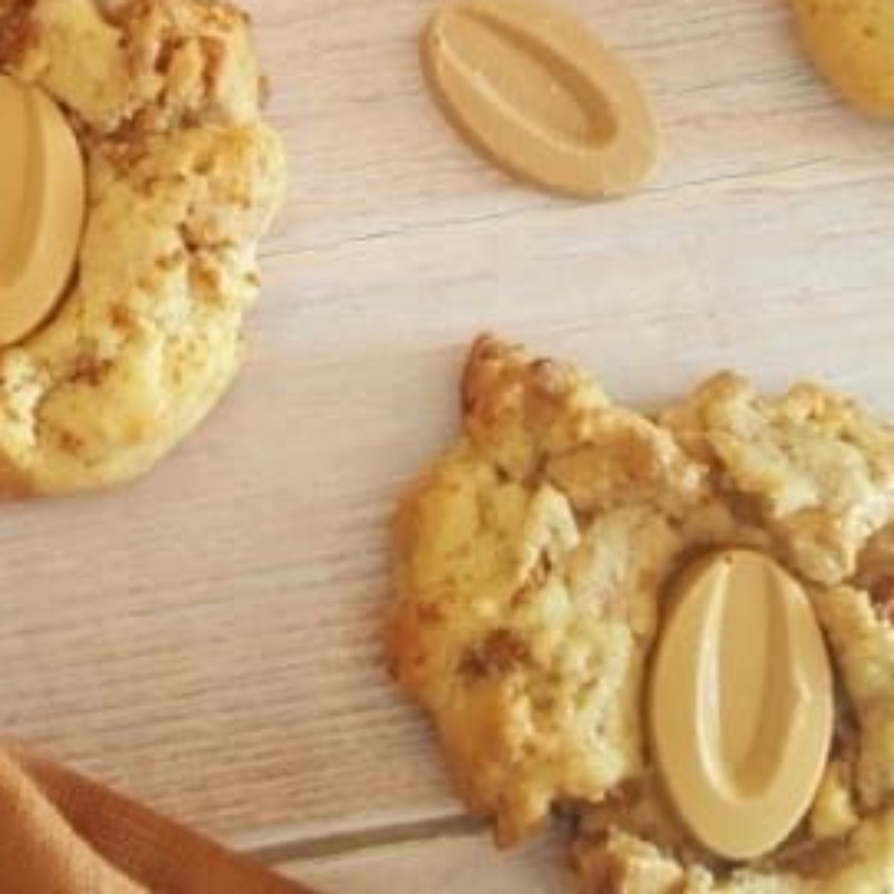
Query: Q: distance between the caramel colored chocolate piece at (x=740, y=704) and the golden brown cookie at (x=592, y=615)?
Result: 1.8 centimetres
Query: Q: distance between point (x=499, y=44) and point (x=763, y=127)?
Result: 3.1 centimetres
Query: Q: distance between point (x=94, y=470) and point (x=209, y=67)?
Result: 4.4 centimetres
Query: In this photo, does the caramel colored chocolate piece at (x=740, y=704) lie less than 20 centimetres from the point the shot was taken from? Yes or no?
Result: no
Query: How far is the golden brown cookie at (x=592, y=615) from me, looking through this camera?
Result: 35.9 centimetres
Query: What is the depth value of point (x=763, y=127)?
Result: 38.4 centimetres
